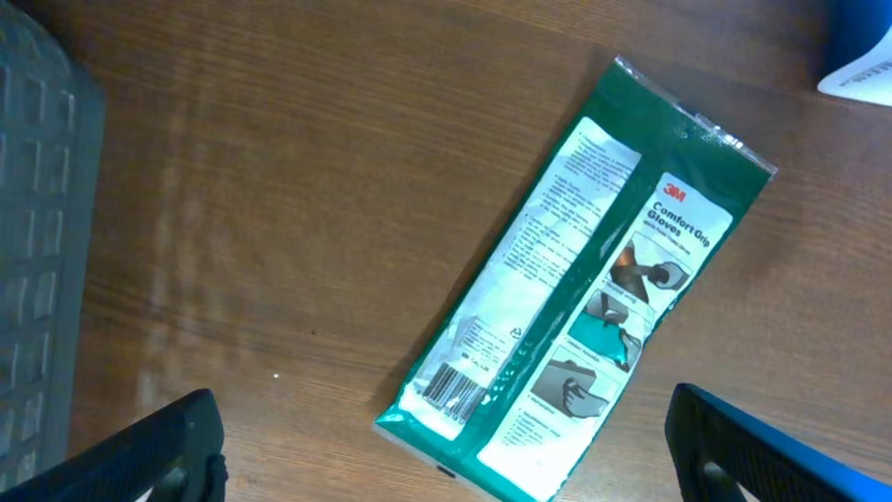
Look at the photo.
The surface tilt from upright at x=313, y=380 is 90 degrees.
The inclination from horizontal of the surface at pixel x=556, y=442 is 5 degrees.
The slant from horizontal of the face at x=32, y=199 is 77 degrees.
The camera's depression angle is 87 degrees.
